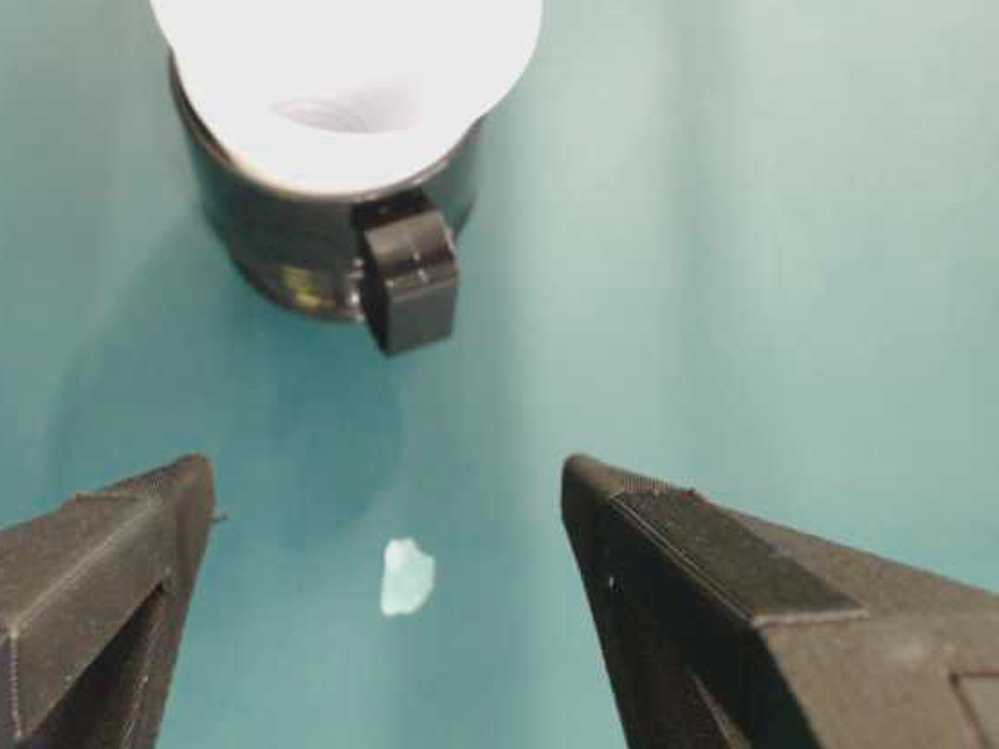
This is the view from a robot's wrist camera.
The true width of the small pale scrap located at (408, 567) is 1.2 cm.
